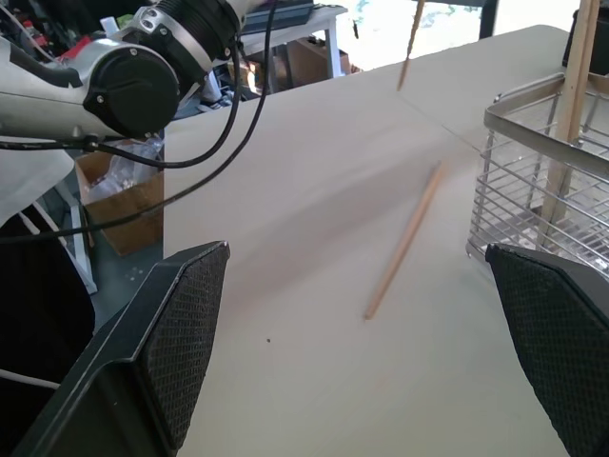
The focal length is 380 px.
Query: Checking: how far is the spot at x=195, y=285 from my camera right now?
Result: Around 79 mm
Query: Estimate the distance from the camera to the spot at x=550, y=189.
Result: Around 226 mm
Query: The spot at x=565, y=131 from the loose chopstick at pixel x=405, y=244, distance?
Result: Around 160 mm
Query: Range to the loose chopstick at pixel x=405, y=244?
Result: Around 354 mm
Query: Compute the depth difference, the spot at x=566, y=122 minus the spot at x=184, y=423.
Result: Around 155 mm
